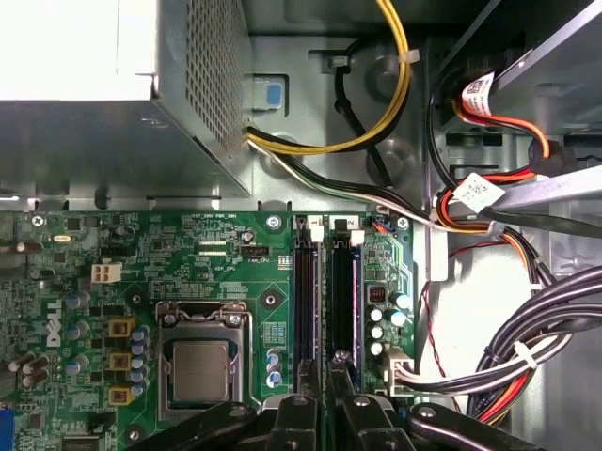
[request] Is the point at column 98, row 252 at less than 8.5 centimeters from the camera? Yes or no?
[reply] No
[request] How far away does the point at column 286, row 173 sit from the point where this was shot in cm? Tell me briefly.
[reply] Approximately 22.1 centimeters.
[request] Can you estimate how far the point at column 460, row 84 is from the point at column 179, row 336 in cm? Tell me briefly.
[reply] I'd say 18.8 centimeters.
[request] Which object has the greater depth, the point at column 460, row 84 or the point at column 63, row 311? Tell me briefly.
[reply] Looks like the point at column 63, row 311.
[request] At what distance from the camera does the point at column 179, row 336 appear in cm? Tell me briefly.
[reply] It's about 20.3 centimeters away.
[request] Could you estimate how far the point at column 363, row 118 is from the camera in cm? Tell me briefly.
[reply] That's 22.4 centimeters.
